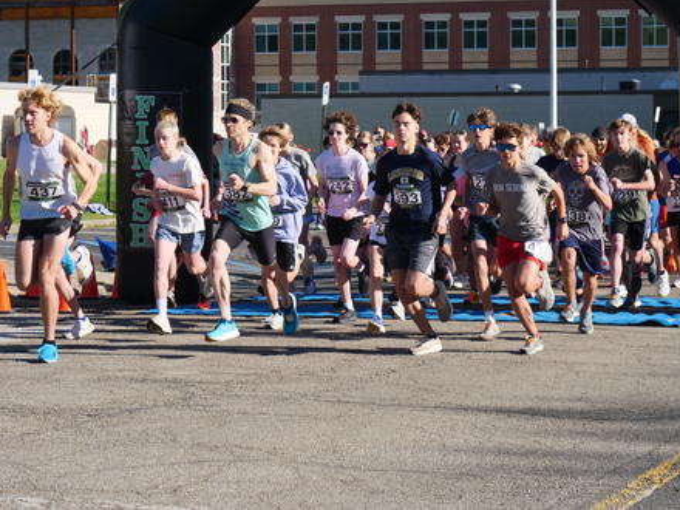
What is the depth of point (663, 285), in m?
20.866
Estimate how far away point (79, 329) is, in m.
16.174
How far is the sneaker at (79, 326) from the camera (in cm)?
1622.4
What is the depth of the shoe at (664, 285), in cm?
2091.6
